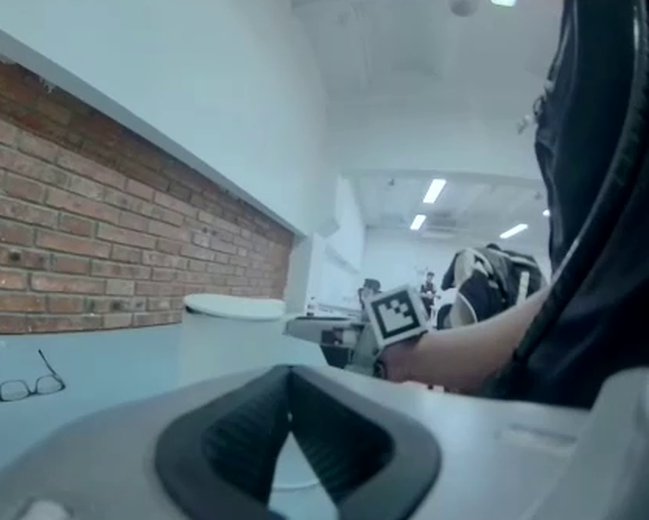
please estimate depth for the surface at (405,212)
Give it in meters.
Approximately 5.239 m
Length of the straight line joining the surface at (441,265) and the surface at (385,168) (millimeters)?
Approximately 3937 mm
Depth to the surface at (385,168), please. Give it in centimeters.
Approximately 203.1 cm
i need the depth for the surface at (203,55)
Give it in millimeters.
Approximately 633 mm
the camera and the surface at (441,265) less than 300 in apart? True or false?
True
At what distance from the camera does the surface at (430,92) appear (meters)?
Approximately 2.008 m
